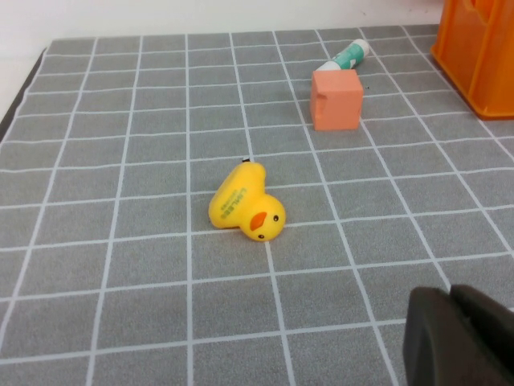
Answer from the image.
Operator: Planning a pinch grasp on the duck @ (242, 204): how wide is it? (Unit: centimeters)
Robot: 4.3
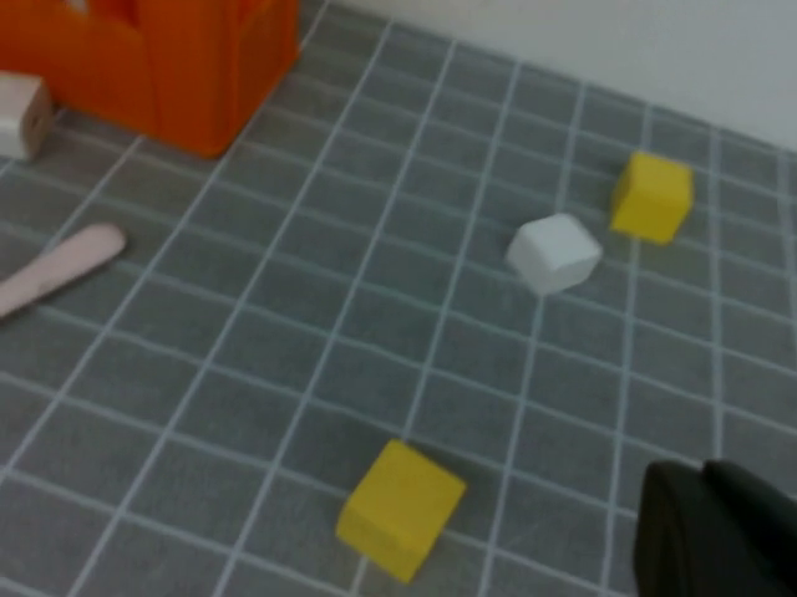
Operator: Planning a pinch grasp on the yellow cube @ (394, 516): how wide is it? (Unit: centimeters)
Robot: 3.4
